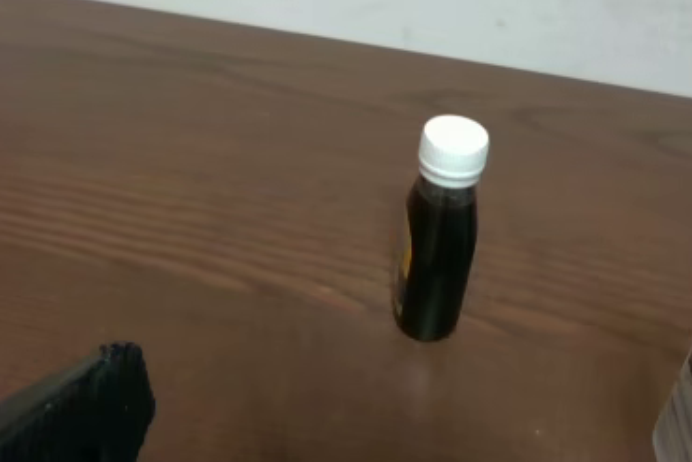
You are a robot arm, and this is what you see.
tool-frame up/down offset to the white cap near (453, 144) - 38 mm down.
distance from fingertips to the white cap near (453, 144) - 169 mm.
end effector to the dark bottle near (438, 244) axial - 160 mm.
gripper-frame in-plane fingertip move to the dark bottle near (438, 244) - 7 mm to the right, 86 mm down.
